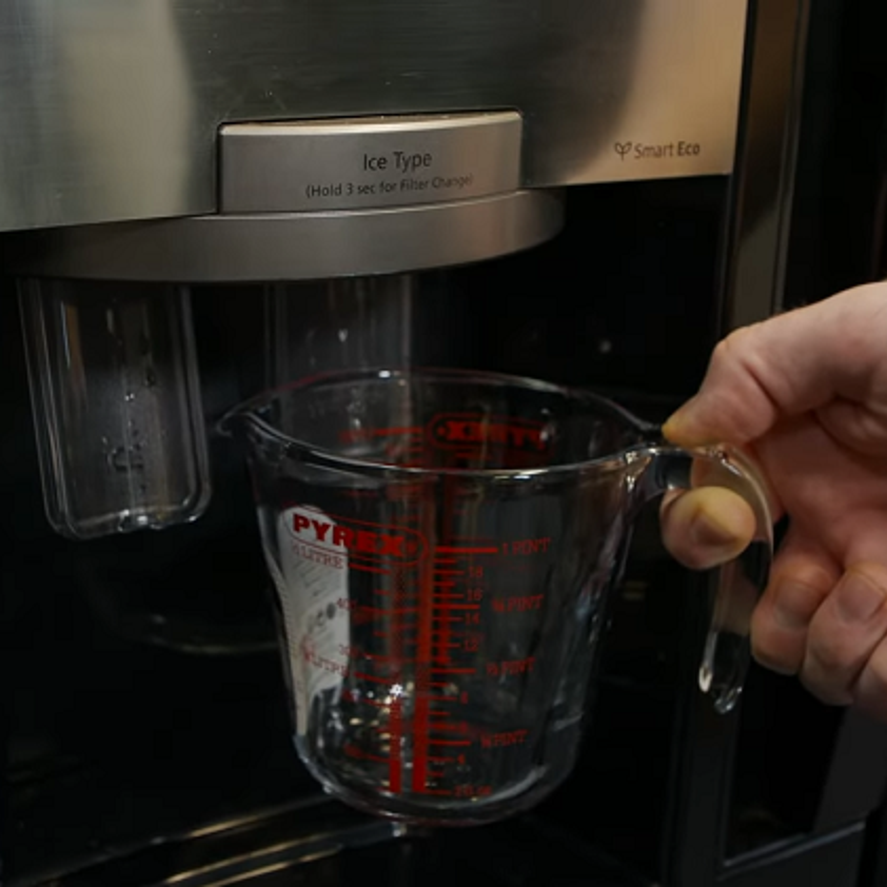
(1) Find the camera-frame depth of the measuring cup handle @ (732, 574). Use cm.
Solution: approx. 71.5 cm
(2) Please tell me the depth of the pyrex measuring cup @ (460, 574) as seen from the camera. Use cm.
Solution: approx. 70.8 cm
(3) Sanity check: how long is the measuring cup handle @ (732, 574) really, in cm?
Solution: approx. 8.3 cm
